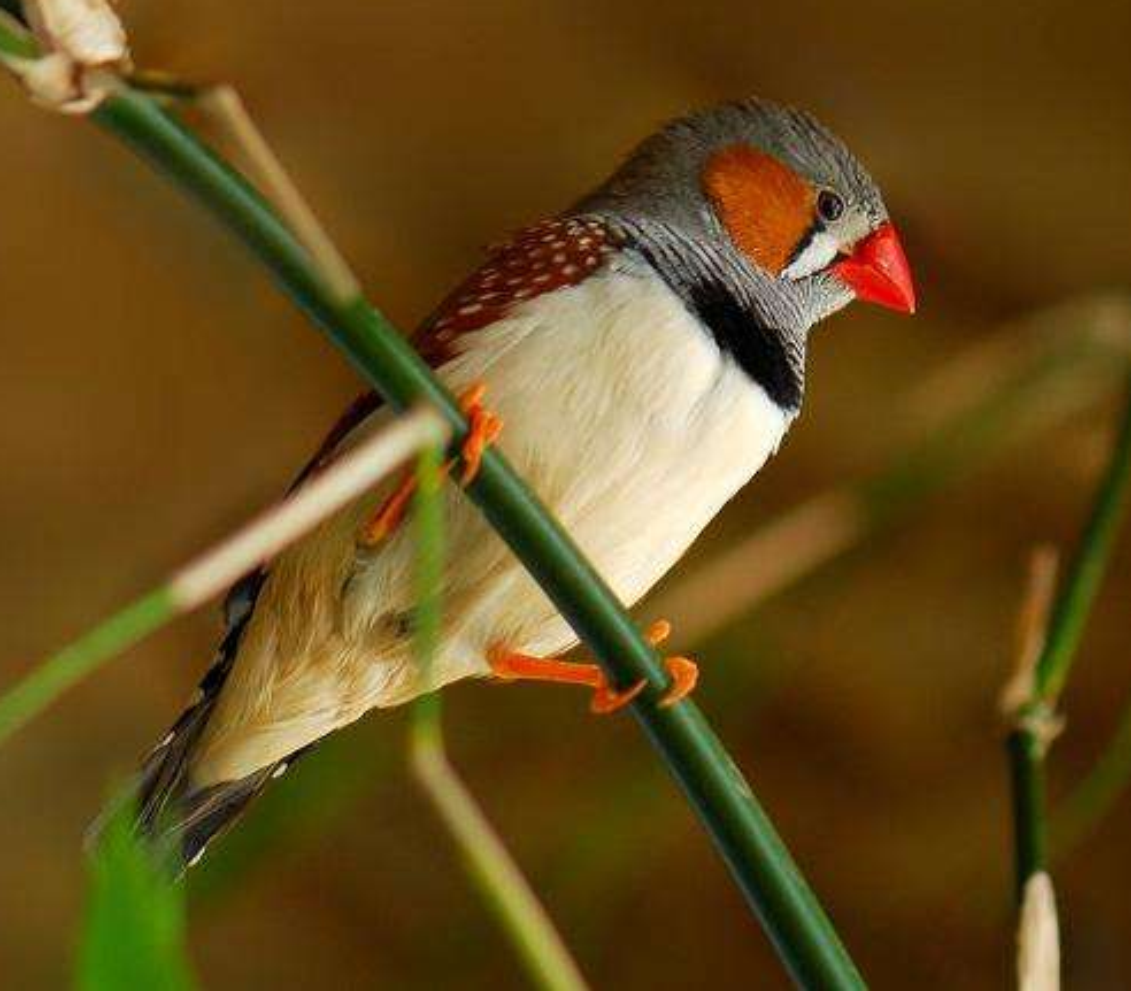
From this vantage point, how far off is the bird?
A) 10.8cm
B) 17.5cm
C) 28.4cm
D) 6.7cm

C

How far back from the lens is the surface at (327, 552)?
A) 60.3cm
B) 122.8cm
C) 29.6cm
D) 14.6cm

C

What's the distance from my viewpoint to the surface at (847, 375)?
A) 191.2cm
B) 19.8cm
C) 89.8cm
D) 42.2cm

D

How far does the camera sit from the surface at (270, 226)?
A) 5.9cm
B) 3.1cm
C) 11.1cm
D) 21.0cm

D

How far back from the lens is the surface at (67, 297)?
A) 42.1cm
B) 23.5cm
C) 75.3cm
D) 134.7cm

A

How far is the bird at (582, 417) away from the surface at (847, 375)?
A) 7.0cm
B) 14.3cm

B

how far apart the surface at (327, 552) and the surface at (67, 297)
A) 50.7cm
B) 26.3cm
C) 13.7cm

C

